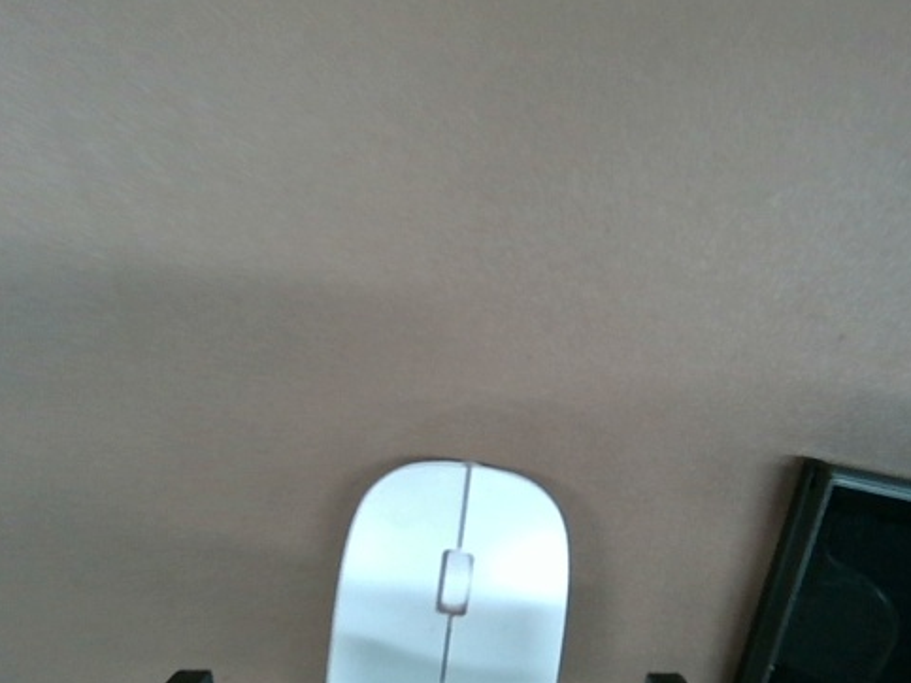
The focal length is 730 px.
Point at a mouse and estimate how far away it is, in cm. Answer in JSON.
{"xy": [455, 566], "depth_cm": 17.5}
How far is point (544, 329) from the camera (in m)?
0.185
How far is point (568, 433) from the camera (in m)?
0.190
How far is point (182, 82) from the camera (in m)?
0.176
